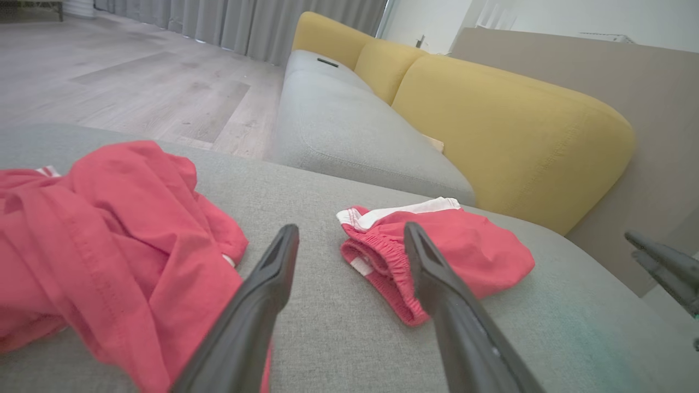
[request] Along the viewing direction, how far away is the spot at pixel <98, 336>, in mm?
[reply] 120
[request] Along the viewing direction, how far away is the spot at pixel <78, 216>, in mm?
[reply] 130
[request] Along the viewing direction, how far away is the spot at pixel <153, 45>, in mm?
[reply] 2127
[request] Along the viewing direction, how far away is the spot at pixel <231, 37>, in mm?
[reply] 3038
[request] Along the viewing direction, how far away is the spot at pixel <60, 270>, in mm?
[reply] 116
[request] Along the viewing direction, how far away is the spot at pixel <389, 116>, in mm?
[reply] 1067
